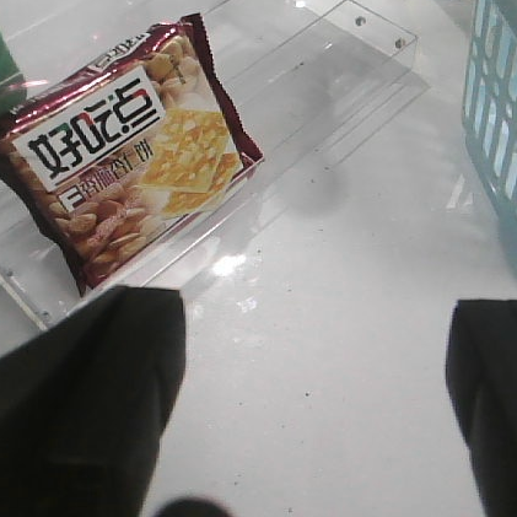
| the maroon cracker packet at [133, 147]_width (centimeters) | 14 |
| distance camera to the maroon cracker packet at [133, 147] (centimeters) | 35 |
